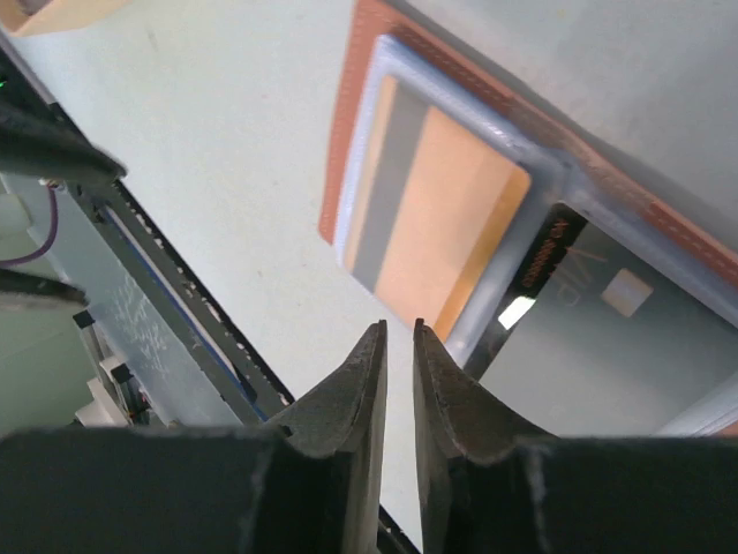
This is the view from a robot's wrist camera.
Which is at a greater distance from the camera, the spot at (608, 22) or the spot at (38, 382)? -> spot at (38, 382)
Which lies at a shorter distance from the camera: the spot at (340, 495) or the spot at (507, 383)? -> spot at (340, 495)
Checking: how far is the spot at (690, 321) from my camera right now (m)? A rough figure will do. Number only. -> 0.11
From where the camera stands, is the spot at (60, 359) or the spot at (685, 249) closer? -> spot at (685, 249)
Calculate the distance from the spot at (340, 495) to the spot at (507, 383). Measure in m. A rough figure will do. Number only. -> 0.12
